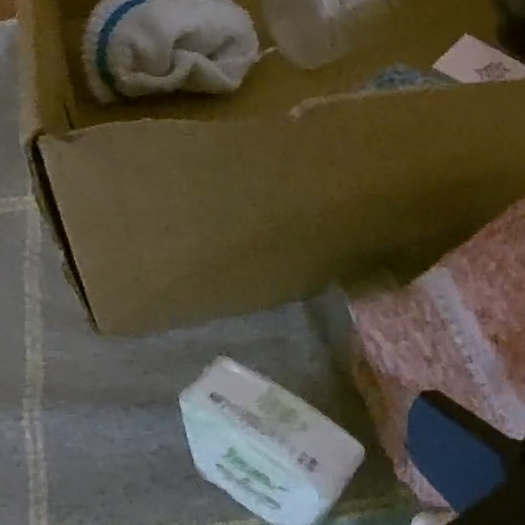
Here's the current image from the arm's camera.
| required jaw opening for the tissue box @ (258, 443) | 5 cm |
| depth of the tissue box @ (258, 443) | 16 cm |
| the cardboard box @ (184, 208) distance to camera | 19 cm |
